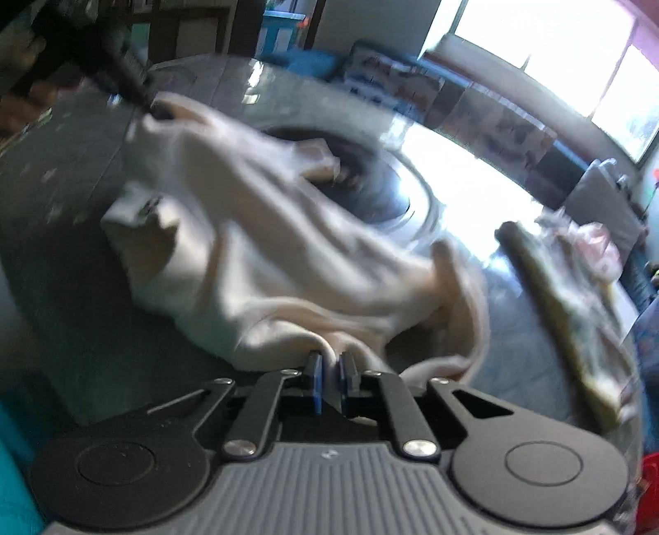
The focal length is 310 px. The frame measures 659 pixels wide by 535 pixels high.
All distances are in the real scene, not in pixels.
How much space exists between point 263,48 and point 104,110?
3.099m

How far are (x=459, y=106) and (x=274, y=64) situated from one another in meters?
1.037

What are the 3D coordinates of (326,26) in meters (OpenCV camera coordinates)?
(-0.025, -1.795, 1.561)

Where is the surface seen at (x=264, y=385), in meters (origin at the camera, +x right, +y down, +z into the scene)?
(-0.019, 0.029, 0.085)

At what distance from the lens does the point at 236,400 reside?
80 mm

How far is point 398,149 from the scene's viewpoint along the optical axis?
0.441 m

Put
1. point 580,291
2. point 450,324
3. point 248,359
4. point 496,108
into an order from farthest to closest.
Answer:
1. point 496,108
2. point 580,291
3. point 450,324
4. point 248,359

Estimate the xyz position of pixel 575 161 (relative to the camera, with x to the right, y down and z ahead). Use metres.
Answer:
(1.475, -0.742, 1.284)

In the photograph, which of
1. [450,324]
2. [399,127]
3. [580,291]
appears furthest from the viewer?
[399,127]

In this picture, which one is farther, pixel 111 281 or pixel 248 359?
pixel 111 281

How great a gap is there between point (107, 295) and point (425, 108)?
1845 mm

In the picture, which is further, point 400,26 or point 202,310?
point 400,26

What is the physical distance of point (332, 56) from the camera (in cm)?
146.4

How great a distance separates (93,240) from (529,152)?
1902 mm

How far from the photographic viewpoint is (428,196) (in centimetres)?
37.1

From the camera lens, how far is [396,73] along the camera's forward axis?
143.8 cm

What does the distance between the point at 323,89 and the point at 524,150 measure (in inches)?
55.38

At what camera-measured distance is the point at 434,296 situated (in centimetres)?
18.0

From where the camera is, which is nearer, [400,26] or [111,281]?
[111,281]

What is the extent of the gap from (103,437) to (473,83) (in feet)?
6.590

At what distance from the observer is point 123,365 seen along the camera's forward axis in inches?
6.07

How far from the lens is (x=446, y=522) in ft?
0.115

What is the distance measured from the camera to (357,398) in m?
0.089
